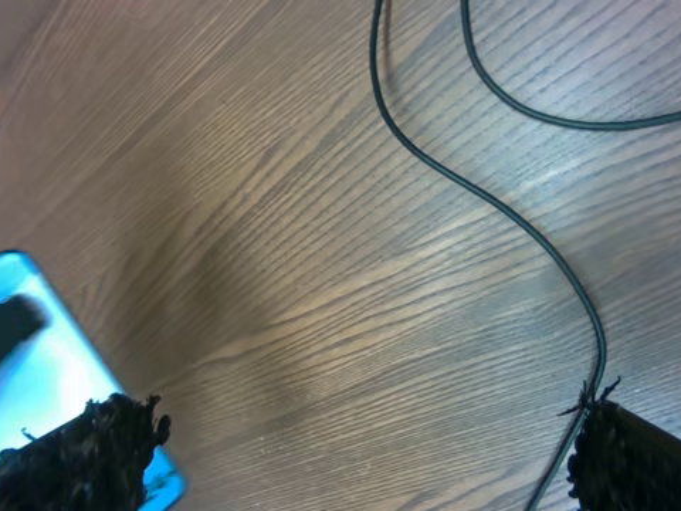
- The phone on the left side of the tool? Return a boolean.
- true
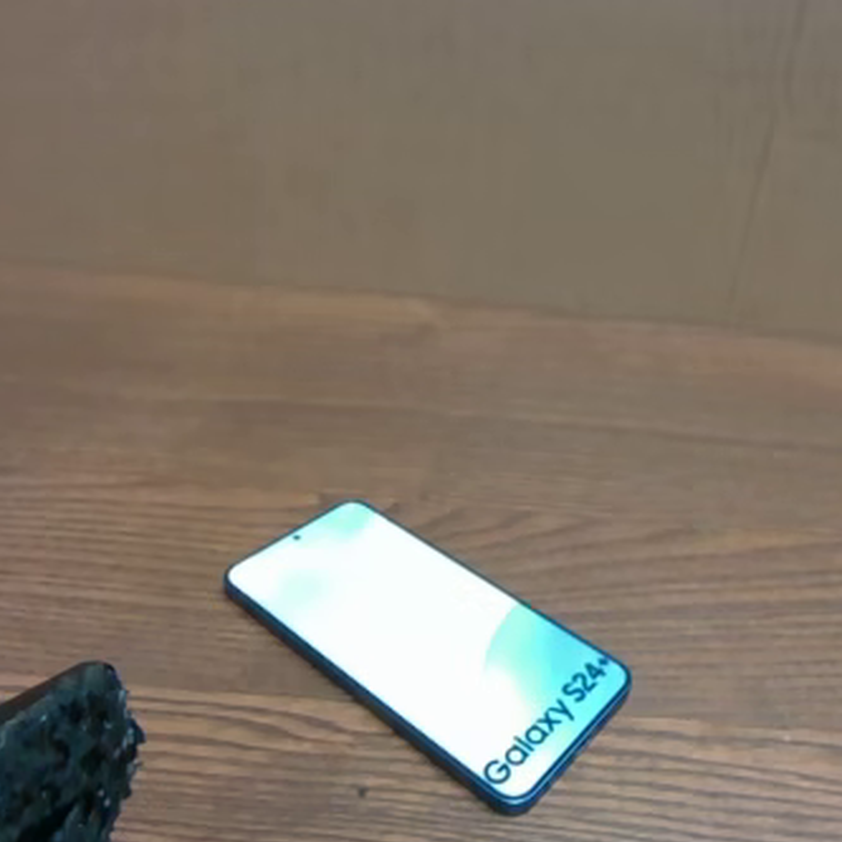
- The phone on the left side of the tool? Return a boolean.
- true
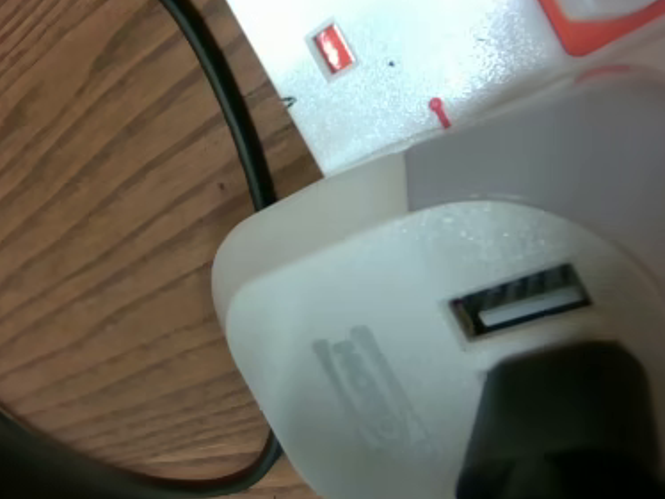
- The white adapter at 569,226 on the left side of the tool? Return a boolean.
- false
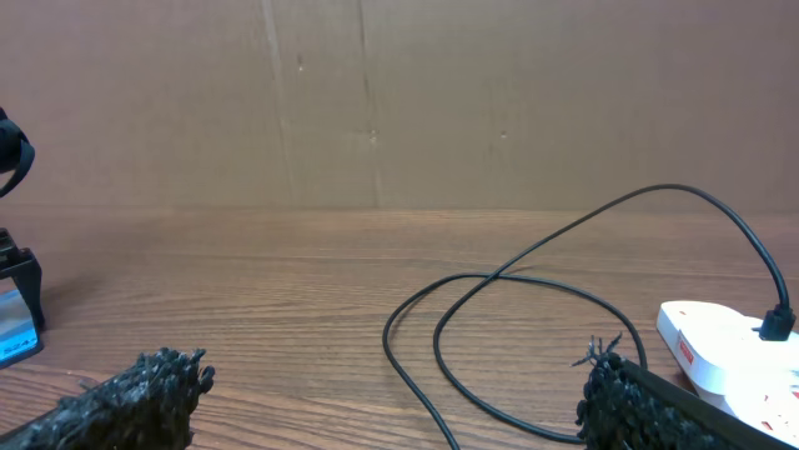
- The white adapter at 739,368 on the left side of the tool? Return a boolean.
- false
